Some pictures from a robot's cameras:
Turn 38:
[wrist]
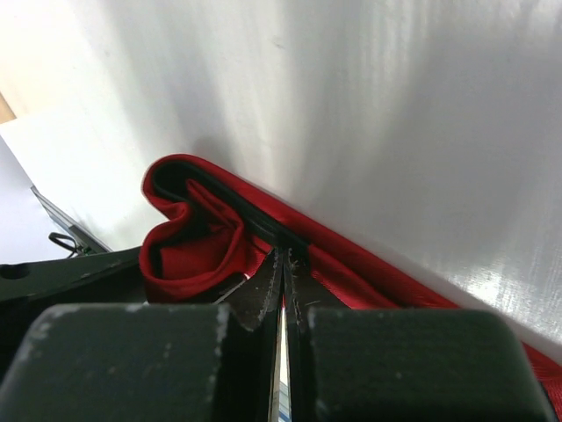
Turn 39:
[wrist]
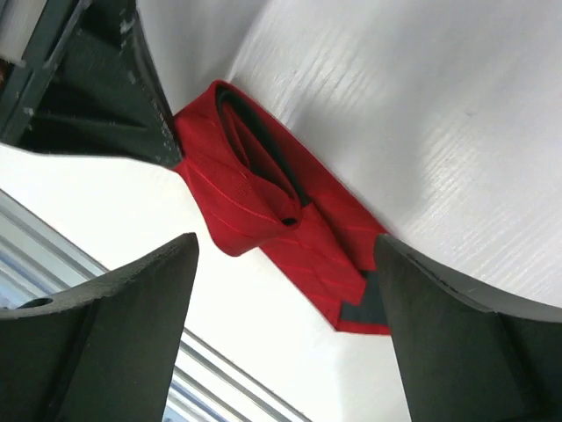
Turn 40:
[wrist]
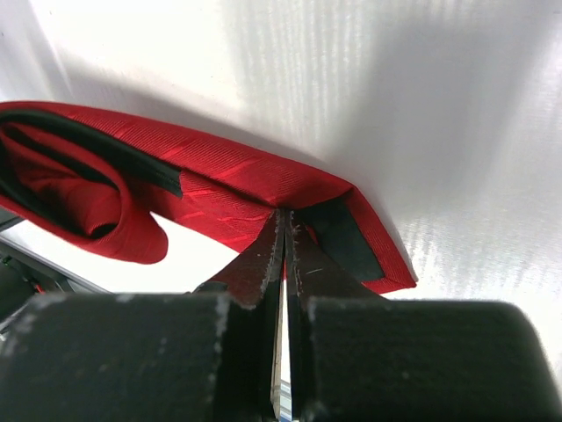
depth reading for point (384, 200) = 0.130 m
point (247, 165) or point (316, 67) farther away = point (247, 165)
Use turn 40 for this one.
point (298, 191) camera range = 0.144 m
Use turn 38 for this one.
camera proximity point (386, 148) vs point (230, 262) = point (386, 148)
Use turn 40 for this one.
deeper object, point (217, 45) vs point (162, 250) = point (162, 250)
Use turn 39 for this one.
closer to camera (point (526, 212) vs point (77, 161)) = point (526, 212)
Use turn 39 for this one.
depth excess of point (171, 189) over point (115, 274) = 0.145 m
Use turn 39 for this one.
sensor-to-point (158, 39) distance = 0.208 m
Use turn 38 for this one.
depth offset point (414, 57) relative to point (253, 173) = -0.071 m
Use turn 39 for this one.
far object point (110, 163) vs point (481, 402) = point (110, 163)
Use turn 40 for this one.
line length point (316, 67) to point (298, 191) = 0.052 m
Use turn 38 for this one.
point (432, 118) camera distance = 0.090 m
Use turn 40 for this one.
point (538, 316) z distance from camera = 0.121 m
